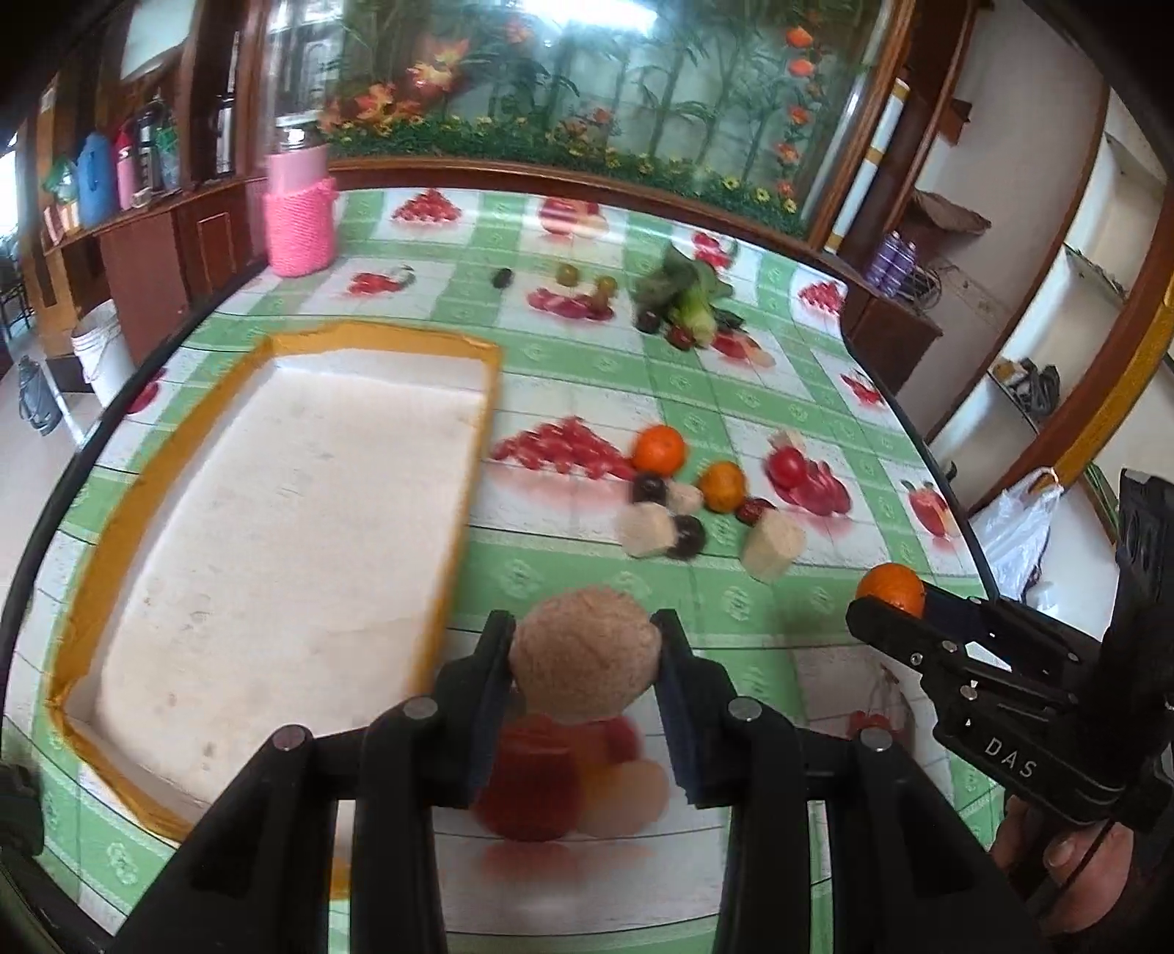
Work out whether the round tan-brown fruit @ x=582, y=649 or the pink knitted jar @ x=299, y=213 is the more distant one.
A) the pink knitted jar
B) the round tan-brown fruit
A
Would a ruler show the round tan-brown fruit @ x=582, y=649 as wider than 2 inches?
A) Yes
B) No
B
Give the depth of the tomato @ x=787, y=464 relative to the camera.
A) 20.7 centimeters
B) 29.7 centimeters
B
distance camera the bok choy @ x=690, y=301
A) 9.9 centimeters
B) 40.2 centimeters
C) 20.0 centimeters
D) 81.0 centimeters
B
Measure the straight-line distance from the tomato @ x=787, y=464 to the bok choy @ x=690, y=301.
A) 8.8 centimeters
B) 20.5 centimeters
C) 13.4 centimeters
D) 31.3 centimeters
B
